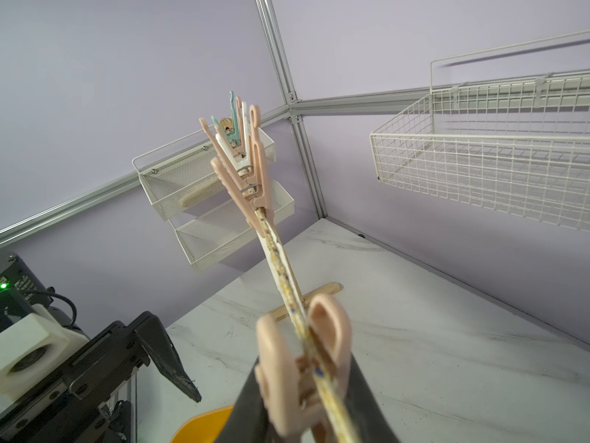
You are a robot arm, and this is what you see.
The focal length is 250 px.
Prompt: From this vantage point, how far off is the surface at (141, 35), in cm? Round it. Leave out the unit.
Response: 58

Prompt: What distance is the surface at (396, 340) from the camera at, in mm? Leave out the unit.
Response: 510

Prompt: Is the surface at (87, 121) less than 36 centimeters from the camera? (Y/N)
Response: N.

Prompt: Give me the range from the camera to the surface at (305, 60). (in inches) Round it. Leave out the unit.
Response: 26

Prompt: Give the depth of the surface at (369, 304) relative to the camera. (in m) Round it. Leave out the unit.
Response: 0.60

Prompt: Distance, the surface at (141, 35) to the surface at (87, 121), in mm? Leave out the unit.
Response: 223

